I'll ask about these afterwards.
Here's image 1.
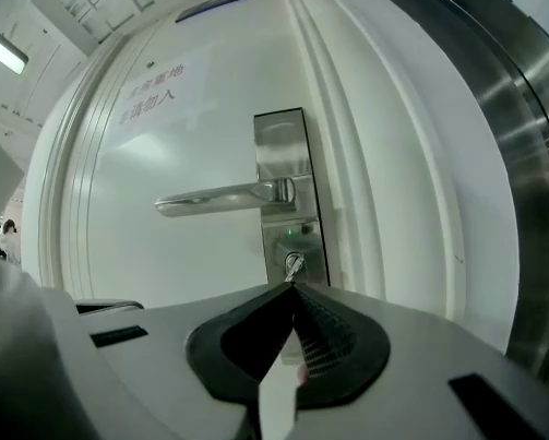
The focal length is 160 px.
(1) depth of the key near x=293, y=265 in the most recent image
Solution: 17.8 centimeters.
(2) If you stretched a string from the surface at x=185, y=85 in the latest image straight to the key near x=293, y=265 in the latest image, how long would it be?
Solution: 37.1 centimeters.
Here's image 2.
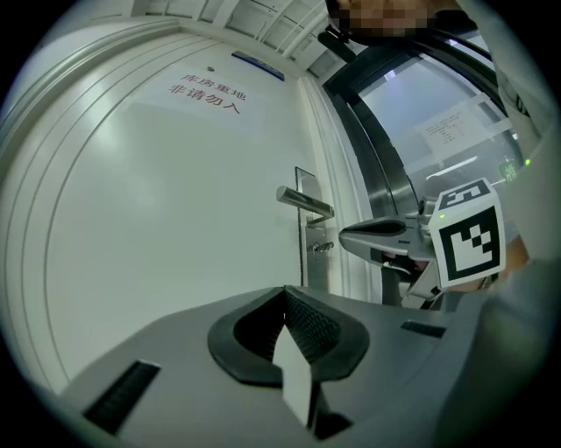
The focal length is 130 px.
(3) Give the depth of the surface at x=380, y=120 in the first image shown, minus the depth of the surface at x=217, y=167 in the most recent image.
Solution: -6.1 centimeters.
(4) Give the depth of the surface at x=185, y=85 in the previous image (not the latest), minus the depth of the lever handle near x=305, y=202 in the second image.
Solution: 4.5 centimeters.
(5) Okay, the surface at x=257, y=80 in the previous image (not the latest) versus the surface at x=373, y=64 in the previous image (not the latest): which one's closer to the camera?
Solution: The surface at x=373, y=64 in the previous image (not the latest).
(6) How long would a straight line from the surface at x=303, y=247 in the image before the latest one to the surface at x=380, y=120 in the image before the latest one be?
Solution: 16.3 centimeters.
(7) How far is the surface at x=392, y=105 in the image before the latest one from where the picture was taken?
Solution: 12.9 centimeters.
